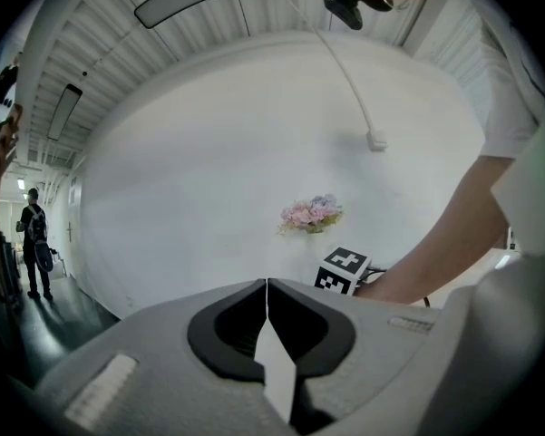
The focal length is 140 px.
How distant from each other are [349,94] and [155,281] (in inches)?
63.03

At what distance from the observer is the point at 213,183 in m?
0.613

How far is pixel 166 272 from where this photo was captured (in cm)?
64.8

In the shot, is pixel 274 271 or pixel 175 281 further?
pixel 175 281

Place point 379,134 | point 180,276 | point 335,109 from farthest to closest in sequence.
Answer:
point 180,276
point 335,109
point 379,134

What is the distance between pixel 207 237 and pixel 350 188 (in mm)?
699

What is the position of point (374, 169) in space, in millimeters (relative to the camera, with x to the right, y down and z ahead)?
(480, -225, 541)

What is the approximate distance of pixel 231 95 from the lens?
1.970 ft

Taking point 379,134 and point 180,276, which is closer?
point 379,134

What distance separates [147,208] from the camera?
661 millimetres

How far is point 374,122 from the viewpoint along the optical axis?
53.1cm

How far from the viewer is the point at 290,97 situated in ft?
1.872

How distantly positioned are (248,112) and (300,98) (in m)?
0.289

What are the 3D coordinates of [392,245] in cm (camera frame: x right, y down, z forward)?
(56.7, 13.4, 53.2)

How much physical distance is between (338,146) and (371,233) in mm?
425

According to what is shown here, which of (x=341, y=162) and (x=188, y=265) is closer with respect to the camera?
(x=341, y=162)

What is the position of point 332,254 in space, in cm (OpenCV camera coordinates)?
(9.4, 5.7, 20.4)

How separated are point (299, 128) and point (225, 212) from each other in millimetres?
533

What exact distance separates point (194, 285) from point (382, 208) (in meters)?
1.006

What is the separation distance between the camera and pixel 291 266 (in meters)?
0.579

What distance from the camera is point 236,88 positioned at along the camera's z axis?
1.961 feet

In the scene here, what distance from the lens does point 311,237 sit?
0.573 metres

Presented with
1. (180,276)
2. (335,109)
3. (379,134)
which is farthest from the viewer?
(180,276)
